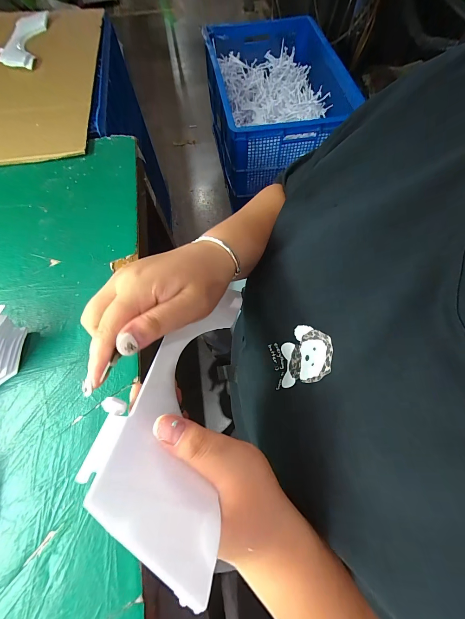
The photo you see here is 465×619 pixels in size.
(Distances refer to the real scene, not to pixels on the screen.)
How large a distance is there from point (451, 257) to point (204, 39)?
1551mm

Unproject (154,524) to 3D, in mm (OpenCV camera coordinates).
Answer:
(-37, 103, 141)

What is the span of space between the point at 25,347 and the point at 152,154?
125.5 cm

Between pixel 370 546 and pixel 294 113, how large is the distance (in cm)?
150.3

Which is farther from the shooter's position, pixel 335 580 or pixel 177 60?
pixel 177 60

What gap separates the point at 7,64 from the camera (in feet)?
2.102

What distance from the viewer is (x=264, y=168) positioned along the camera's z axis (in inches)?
44.88

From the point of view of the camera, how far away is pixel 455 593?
140mm

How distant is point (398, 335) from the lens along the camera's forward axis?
0.180 m

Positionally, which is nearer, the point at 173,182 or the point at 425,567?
the point at 425,567

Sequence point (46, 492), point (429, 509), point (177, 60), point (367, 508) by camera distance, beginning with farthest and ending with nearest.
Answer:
point (177, 60), point (46, 492), point (367, 508), point (429, 509)

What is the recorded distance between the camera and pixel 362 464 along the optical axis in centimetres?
18.0

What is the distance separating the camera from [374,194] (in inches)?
7.63

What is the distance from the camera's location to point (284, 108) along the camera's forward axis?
3.966ft

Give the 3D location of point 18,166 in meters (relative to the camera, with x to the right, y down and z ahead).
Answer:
(-0.424, -0.289, 0.544)

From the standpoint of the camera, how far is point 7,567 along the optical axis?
33.9 cm

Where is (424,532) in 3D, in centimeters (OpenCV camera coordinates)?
(10.5, 12.0, 15.2)

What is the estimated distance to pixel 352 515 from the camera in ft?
0.602

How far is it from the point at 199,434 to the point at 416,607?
14.9cm

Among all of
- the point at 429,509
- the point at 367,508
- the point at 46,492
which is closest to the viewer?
the point at 429,509

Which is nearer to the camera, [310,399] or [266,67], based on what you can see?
[310,399]

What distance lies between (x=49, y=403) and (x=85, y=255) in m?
0.240

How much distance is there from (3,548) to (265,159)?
1246mm
